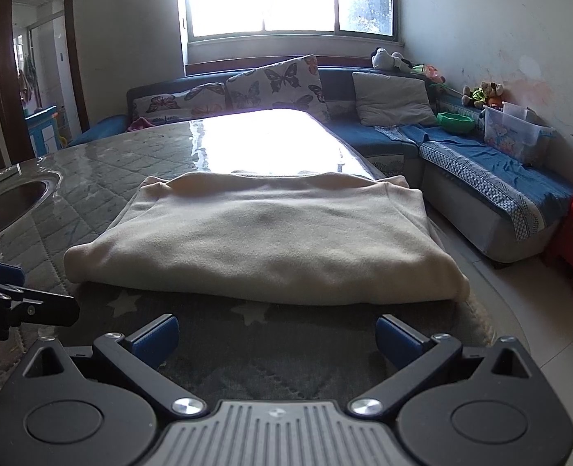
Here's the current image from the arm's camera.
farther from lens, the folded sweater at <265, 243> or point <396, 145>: point <396, 145>
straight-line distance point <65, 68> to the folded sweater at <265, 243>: 479.2 centimeters
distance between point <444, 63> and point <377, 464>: 284.5 centimeters
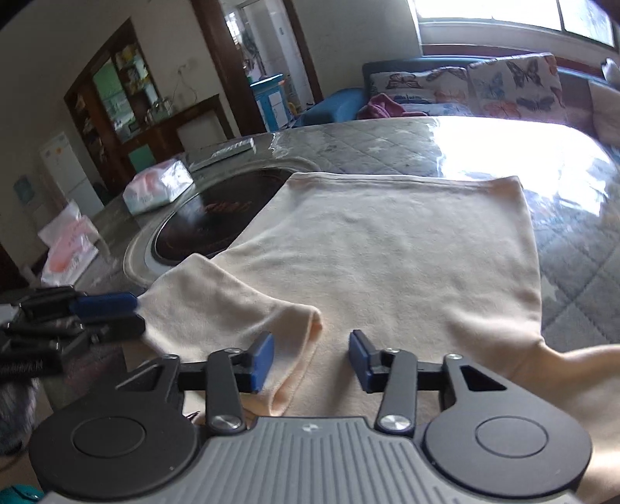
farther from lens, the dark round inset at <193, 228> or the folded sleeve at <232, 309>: the dark round inset
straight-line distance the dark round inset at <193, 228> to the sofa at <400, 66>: 173.0 centimeters
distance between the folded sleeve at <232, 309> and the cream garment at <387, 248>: 12.9 centimeters
